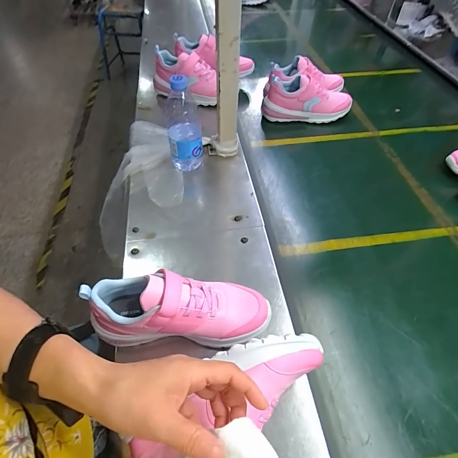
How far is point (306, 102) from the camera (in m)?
0.828
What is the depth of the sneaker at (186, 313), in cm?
42.4
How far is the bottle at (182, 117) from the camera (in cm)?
62.8
